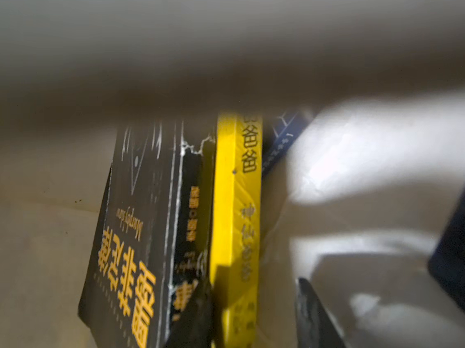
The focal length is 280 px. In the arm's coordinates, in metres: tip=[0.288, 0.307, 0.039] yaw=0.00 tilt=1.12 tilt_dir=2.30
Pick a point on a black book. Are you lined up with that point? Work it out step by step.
Black book: at (134, 237)
Where the gripper would land if lowered vertically: (247, 293)
Offset right in the image ≈ -0.064 m
Offset up in the image ≈ 0.014 m
Image right, in the arm's axes = (cos(yaw), sin(yaw)) = (cos(0.00), sin(0.00)) = (1.000, 0.000)
Image up, in the arm's axes = (-sin(yaw), cos(yaw)) = (0.000, 1.000)
Move = offset right × image right + offset up × image up = -0.064 × (1.000, 0.000) + 0.014 × (0.000, 1.000) = (-0.064, 0.014) m
New position = tip + move = (0.288, 0.307) + (-0.064, 0.014) = (0.224, 0.321) m
Length of the move = √((-0.064)² + 0.014²) = 0.066 m
Lined up (within 0.02 m)? 0.066 ≥ 0.02, so no
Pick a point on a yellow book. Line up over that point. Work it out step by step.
Yellow book: at (236, 219)
Where the gripper would land if lowered vertically: (247, 293)
Offset right in the image ≈ 0.001 m
Offset up in the image ≈ 0.023 m
Image right, in the arm's axes = (cos(yaw), sin(yaw)) = (cos(0.00), sin(0.00)) = (1.000, 0.000)
Image up, in the arm's axes = (-sin(yaw), cos(yaw)) = (0.000, 1.000)
Move = offset right × image right + offset up × image up = 0.001 × (1.000, 0.000) + 0.023 × (0.000, 1.000) = (0.001, 0.023) m
New position = tip + move = (0.288, 0.307) + (0.001, 0.023) = (0.289, 0.330) m
Length of the move = √(0.001² + 0.023²) = 0.023 m
Lined up before the move (within 0.02 m)? 0.023 ≥ 0.02, so no
